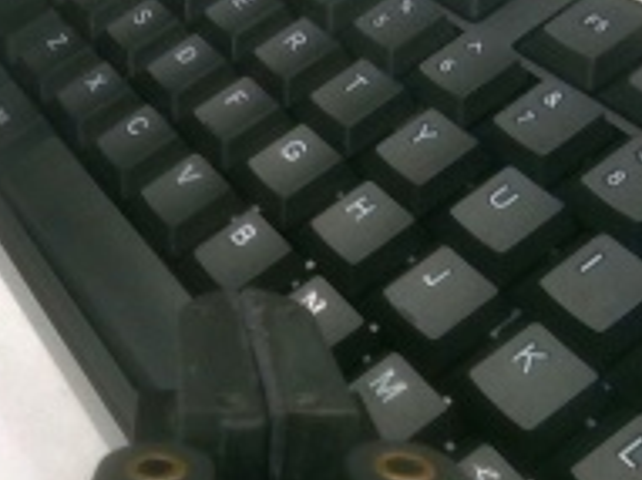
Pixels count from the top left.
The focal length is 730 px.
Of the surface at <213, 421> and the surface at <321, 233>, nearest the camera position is the surface at <213, 421>.
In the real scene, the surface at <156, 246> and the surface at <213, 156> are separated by 1 inch, point to point.
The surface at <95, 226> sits 5 inches from the camera.
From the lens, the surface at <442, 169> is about 5 inches away.
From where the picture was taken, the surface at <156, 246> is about 6 inches away.
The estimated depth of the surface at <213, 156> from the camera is 6 inches.
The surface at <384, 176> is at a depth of 6 inches.
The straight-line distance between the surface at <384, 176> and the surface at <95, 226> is 2 inches.
